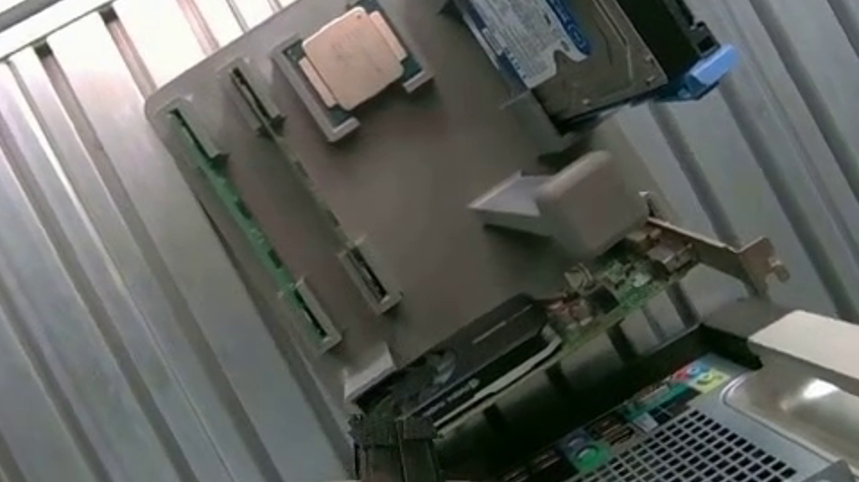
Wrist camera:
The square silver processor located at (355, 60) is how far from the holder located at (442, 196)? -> I get 84 millimetres.
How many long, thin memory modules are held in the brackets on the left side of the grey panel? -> Two
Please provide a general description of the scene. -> A grey panel fitted with brackets holds assorted computer components, including a processor, memory, a drive and a graphics card. Part of a metal device casing is visible at the lower right, and a metallic surface lies behind the panel.
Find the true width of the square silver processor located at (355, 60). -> 48 millimetres, roughly.
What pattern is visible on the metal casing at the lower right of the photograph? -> A grid of small holes
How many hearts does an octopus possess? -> Three hearts
